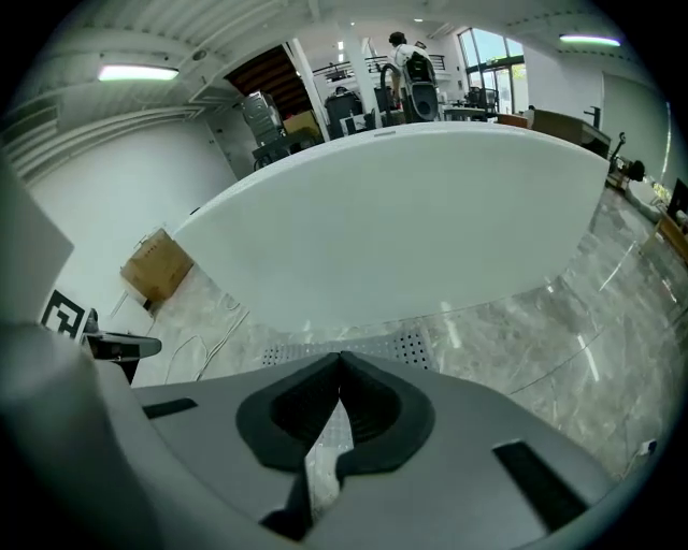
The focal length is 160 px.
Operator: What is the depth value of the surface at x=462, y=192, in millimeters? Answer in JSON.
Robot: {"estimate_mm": 234}
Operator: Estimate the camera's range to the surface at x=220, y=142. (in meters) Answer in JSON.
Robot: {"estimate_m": 2.84}
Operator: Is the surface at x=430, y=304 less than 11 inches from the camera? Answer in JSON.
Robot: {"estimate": false}
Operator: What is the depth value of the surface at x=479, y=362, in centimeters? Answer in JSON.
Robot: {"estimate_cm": 39}
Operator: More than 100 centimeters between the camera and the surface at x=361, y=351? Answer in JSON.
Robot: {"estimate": false}
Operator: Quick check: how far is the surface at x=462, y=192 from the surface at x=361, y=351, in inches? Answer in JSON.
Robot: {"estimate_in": 21}
